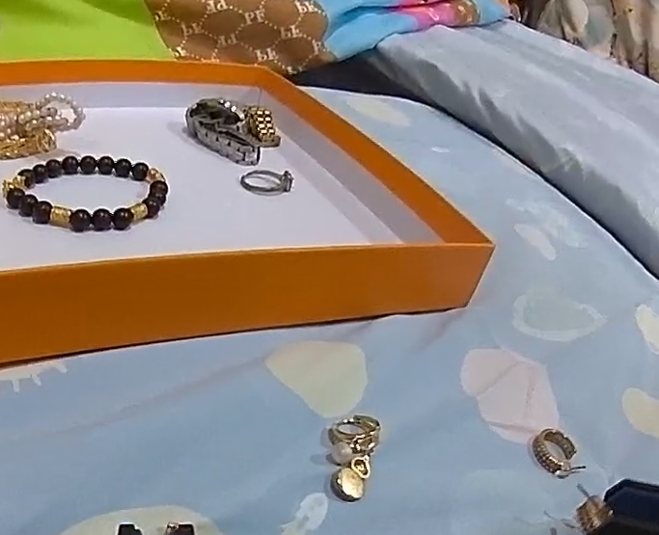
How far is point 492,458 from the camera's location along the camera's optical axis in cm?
18.5

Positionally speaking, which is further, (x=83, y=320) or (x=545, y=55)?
(x=545, y=55)

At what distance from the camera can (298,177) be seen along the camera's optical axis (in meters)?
0.31

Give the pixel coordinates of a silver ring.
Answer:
(267,183)

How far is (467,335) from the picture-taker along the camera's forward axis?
236 mm

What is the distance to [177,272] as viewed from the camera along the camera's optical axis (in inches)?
6.44

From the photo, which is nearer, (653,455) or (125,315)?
(125,315)

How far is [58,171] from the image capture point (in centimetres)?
24.3

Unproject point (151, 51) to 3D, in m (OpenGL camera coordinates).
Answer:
(-0.135, 0.184, -0.459)

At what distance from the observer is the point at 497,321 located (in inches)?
9.97

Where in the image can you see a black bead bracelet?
[84,196]

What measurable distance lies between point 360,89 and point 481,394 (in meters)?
0.41

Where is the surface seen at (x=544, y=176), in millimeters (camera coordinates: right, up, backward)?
(177, 78, -458)

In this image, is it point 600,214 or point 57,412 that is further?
point 600,214

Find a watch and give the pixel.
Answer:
(233, 128)

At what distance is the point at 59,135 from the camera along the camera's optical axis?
0.921 ft

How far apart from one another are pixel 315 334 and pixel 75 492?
0.10 meters

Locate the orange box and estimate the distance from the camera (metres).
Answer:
[205,316], 0.179 metres

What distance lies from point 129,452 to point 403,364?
0.336 ft

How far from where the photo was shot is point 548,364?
0.792ft
